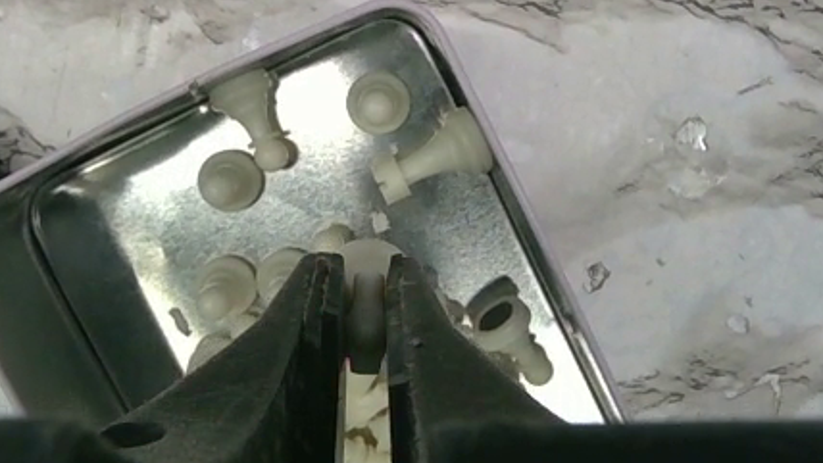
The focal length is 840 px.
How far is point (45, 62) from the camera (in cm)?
21.5
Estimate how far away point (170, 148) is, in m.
0.215
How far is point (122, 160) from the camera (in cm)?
21.5
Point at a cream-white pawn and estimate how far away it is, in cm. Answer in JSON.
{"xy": [456, 152], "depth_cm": 20.0}
